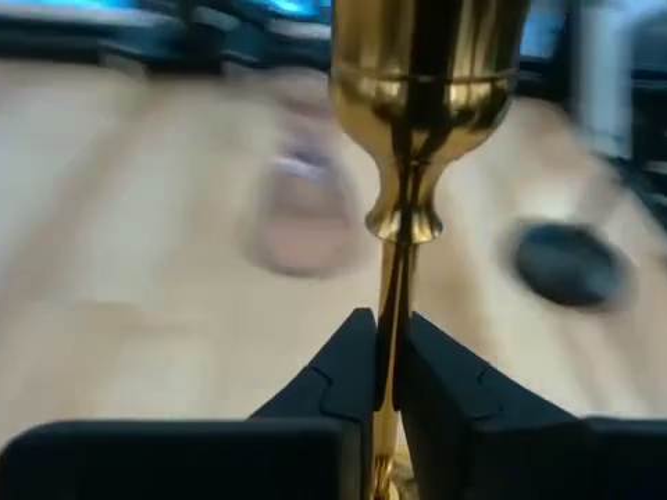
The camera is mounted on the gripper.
Figure out whether the spot at pixel [204, 102] or the spot at pixel [95, 272] is nearer the camera. Answer in a sentence.
Depth-wise, of the spot at pixel [95, 272] and the spot at pixel [204, 102], the nearer is the spot at pixel [95, 272].
From the spot at pixel [63, 267], how far is the spot at pixel [204, 102]? Answer in a sentence.
The spot at pixel [204, 102] lies at a distance from the spot at pixel [63, 267] of about 215 millimetres.
In terms of distance from the camera, does the spot at pixel [104, 134] exceed the spot at pixel [47, 310]? (yes/no)
yes
How far away from the viewer does the spot at pixel [646, 138] sit? Answer in a sentence.
The distance from the camera to the spot at pixel [646, 138] is 492 millimetres.
Checking: how far is the spot at pixel [63, 267] from my camera right now? Answer in a sentence.
From where the picture was taken, the spot at pixel [63, 267] is about 243 millimetres away.
how far is it the spot at pixel [95, 272] to the spot at pixel [104, 134]
Answer in a sentence.
Measured in 3D, the distance from the spot at pixel [95, 272] to the spot at pixel [104, 134] is 158 millimetres.
depth from camera for the spot at pixel [17, 142]
Answer in a sentence.
The range from the camera to the spot at pixel [17, 142] is 333 millimetres.
